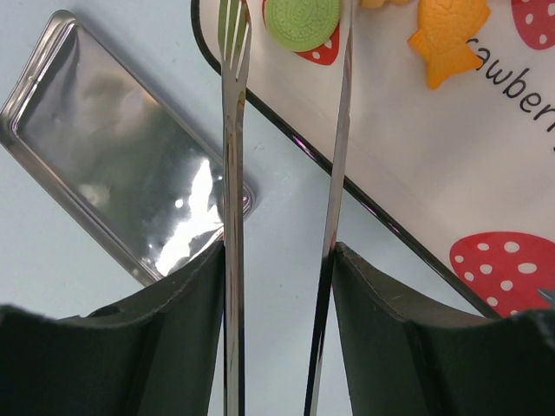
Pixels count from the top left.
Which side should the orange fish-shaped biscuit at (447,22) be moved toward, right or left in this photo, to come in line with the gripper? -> left
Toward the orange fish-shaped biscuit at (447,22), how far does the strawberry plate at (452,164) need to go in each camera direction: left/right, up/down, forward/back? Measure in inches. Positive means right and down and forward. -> [-0.6, -2.8, -1.1]
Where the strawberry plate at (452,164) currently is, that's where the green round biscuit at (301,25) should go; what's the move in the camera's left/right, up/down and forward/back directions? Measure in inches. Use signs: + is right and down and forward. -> [+3.6, +3.2, +0.2]
